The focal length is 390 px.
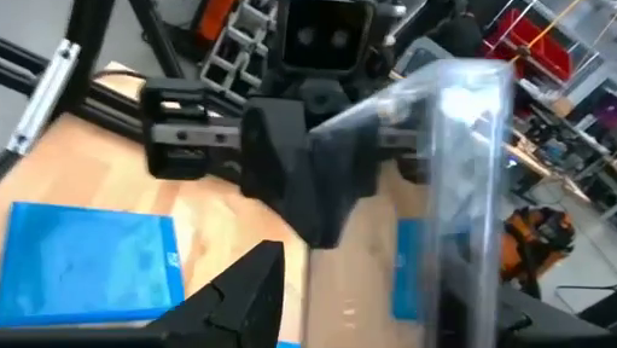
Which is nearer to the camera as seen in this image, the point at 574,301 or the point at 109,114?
the point at 109,114

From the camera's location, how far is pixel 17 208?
0.40 m

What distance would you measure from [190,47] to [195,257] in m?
2.12

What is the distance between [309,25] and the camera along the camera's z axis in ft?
0.66

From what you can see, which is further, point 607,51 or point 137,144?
point 607,51

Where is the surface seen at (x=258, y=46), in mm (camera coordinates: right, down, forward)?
(-255, -654, 2012)

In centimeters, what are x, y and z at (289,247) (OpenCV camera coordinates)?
(-3.0, 11.4, 60.2)

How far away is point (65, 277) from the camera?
0.38 meters

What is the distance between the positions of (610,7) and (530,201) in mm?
2536

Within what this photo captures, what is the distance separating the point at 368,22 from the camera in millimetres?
203

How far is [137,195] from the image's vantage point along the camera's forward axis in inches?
20.11

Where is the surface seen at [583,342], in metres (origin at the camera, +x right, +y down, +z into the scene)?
(0.032, 0.019, 0.045)

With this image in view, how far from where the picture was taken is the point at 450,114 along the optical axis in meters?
0.07

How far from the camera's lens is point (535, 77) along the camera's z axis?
4.33 m

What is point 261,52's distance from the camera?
2023 millimetres

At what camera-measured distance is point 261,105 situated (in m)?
0.19

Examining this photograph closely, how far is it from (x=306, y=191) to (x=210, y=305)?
102mm

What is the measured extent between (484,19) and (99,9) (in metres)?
4.67

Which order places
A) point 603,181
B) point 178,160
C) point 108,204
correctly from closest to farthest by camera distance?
1. point 178,160
2. point 108,204
3. point 603,181

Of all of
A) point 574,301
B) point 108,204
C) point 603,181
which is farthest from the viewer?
point 603,181

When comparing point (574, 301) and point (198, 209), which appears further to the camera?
point (574, 301)

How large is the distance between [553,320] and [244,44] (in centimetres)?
212.9

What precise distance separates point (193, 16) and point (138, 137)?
200.3 centimetres
